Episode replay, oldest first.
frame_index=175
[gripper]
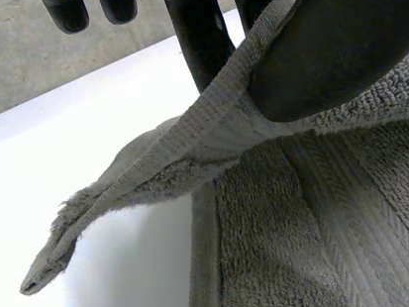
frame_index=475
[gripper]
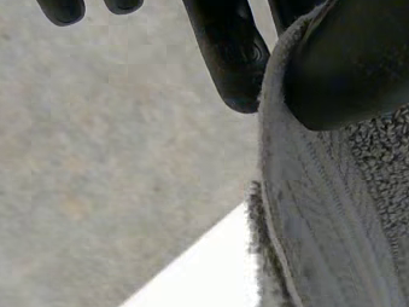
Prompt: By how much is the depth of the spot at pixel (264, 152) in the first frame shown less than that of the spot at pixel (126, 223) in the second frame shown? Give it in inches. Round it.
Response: 17

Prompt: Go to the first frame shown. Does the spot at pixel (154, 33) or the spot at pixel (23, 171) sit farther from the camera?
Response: spot at pixel (154, 33)

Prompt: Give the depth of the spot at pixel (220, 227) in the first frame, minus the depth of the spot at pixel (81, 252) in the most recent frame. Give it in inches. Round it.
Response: -18

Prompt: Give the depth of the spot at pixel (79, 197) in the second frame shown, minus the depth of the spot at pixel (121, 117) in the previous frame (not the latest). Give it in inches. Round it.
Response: 9

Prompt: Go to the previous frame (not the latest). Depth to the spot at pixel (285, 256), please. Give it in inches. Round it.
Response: 7

